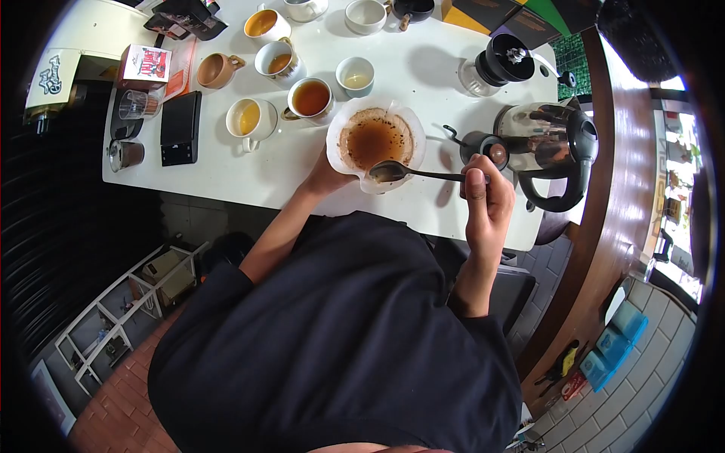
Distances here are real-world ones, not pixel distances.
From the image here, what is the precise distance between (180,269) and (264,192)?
1.406m

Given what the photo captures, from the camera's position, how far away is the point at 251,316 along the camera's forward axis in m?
0.192

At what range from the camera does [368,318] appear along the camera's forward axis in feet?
0.688

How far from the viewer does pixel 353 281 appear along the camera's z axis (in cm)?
25.4

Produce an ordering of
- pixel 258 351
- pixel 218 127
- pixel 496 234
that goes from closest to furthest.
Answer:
1. pixel 258 351
2. pixel 496 234
3. pixel 218 127

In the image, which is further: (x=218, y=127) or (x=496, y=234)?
(x=218, y=127)

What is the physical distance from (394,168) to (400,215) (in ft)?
0.749

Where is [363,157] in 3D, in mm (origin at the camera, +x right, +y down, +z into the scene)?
(12, -90, 297)

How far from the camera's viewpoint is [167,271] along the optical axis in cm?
120.1

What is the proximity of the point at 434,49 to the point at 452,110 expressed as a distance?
0.485 feet

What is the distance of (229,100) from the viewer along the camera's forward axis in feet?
1.374

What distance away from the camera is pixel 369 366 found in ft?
0.551

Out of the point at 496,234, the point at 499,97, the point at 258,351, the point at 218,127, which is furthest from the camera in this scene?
the point at 218,127

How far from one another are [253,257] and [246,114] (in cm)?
30.5

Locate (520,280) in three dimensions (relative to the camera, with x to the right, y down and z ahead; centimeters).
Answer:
(57.0, 18.8, 63.0)

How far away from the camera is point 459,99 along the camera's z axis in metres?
0.393

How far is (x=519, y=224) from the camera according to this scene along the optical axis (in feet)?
1.516

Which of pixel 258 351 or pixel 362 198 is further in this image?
pixel 362 198

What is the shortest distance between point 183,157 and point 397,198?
518 mm

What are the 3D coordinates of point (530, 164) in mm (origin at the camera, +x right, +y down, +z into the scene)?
(377, -131, 378)

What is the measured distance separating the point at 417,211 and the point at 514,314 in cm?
61.7

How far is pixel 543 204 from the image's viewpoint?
0.336 m

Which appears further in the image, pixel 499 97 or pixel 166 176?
pixel 166 176
